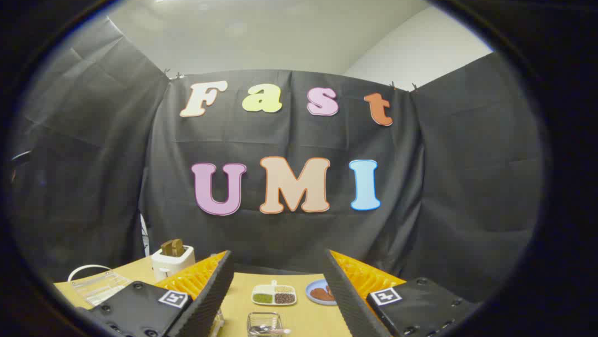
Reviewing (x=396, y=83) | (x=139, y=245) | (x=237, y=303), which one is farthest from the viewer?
(x=396, y=83)

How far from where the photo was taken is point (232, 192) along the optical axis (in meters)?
0.89

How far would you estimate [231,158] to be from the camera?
3.073 feet

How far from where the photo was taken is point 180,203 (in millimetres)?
839

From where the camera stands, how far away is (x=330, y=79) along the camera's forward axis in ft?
3.82

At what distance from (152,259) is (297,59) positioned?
112.39 inches

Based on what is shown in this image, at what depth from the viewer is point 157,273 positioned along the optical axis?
1.156ft

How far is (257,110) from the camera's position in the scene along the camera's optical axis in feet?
3.43

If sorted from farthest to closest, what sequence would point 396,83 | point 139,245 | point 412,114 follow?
point 396,83
point 412,114
point 139,245

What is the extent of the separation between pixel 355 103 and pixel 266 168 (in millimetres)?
762

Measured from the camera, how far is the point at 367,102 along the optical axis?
1.12m

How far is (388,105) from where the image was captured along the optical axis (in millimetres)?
1133

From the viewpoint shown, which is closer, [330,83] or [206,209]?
[206,209]

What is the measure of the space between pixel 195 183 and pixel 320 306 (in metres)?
0.90

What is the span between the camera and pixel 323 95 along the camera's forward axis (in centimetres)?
110.3

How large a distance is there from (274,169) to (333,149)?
35.3 cm

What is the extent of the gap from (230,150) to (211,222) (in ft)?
1.49

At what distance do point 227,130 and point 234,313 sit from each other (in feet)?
3.35

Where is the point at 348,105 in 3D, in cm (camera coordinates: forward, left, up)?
(109.6, -33.1, 46.9)

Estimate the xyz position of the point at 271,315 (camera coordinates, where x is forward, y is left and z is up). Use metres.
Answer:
(0.373, 0.068, -0.513)

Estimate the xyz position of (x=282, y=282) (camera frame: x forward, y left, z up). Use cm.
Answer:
(60.6, 5.7, -53.5)

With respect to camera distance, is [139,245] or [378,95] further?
[378,95]

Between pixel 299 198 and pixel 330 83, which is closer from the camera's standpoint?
pixel 299 198
